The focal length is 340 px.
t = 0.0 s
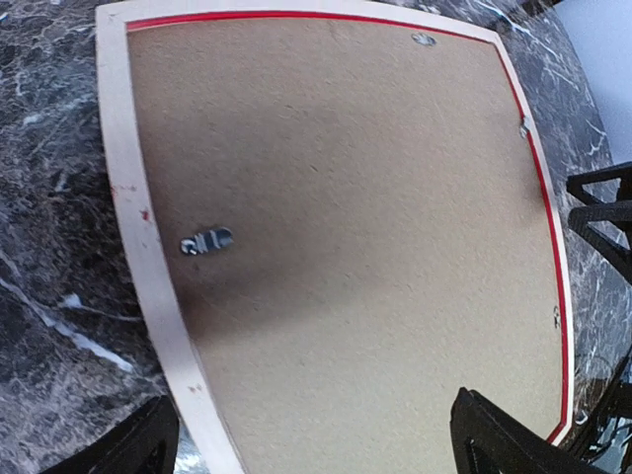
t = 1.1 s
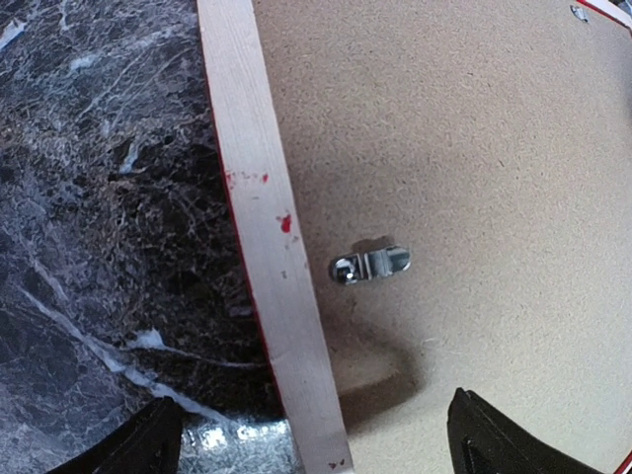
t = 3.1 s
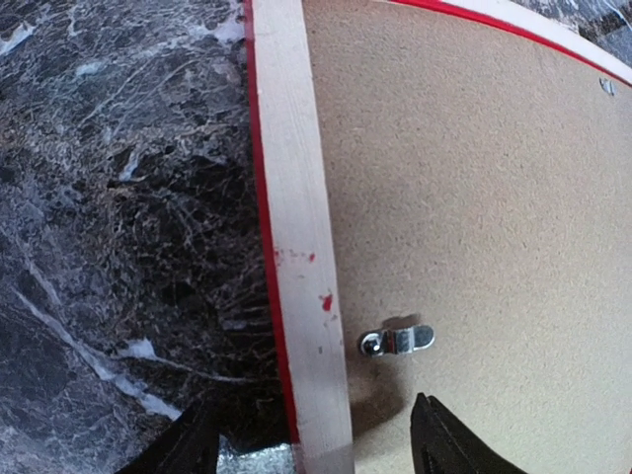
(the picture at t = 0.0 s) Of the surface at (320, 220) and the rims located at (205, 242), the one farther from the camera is the surface at (320, 220).
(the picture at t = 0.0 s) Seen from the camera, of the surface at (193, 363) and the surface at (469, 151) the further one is the surface at (469, 151).
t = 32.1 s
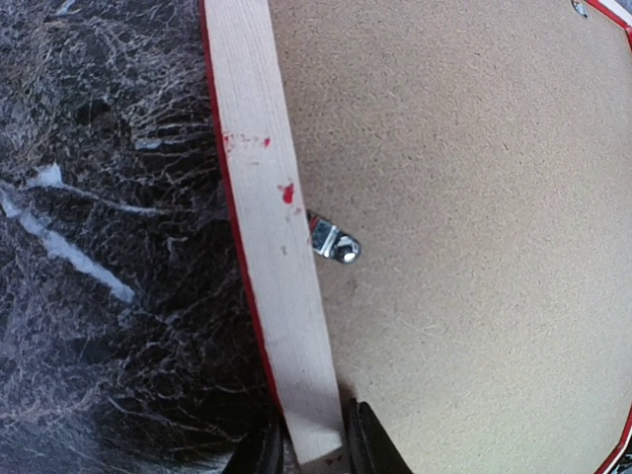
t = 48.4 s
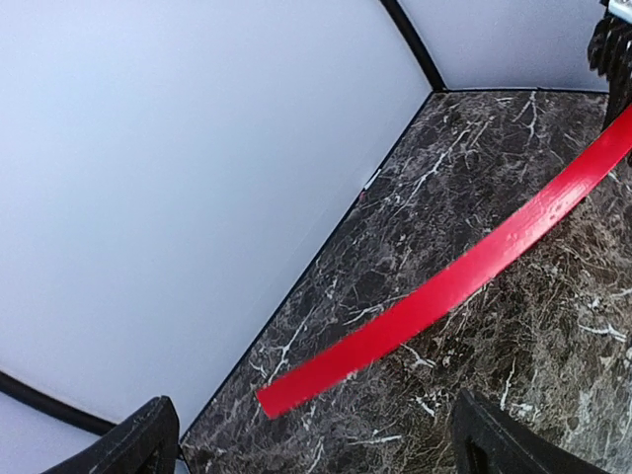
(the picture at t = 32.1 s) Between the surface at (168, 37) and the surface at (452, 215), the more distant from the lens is the surface at (452, 215).
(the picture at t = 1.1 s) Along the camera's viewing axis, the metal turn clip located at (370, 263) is 4 inches out.
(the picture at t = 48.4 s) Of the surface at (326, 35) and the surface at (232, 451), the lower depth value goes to the surface at (232, 451).
